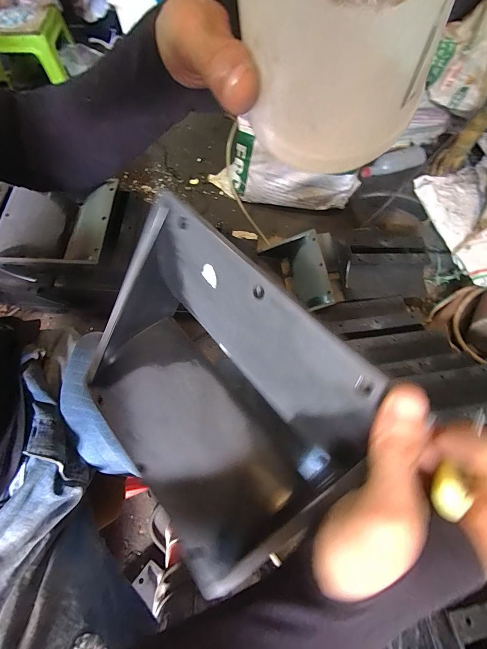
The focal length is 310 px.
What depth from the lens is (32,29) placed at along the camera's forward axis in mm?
1113

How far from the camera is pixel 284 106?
0.425 ft

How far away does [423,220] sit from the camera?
1.00 metres

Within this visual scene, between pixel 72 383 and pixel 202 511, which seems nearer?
pixel 202 511

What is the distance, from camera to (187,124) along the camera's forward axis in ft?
4.00

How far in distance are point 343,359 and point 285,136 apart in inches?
4.60

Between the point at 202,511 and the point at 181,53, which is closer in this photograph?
the point at 181,53

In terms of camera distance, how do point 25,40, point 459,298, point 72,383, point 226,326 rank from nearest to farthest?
point 226,326 < point 72,383 < point 459,298 < point 25,40

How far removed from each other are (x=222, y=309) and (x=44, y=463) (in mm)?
265

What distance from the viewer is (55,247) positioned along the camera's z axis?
2.338 feet

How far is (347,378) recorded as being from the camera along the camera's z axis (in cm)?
17.4

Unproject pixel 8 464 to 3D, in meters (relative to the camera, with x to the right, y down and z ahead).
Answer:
(-0.251, 0.150, 0.329)

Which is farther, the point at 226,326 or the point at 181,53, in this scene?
the point at 226,326

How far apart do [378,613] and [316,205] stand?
40.12 inches

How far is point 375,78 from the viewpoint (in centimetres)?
10.4

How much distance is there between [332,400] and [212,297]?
0.378 ft

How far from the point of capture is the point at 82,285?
684mm

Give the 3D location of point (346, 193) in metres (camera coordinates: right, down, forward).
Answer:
(0.322, -0.414, 0.970)

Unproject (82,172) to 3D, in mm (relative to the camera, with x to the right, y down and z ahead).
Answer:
(-157, -149, 302)

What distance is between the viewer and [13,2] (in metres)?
1.16

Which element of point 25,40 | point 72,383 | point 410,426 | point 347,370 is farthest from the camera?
point 25,40

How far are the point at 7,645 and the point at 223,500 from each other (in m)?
0.22

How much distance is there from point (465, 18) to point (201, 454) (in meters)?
1.75
